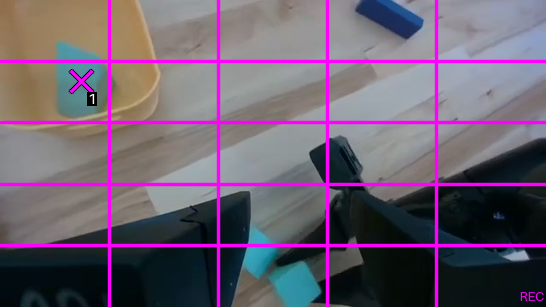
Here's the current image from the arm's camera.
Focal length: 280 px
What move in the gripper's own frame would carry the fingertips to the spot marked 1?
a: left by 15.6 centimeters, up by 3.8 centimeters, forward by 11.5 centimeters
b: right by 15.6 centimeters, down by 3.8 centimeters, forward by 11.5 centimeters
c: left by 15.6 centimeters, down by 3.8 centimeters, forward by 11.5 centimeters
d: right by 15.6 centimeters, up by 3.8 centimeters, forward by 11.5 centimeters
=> a
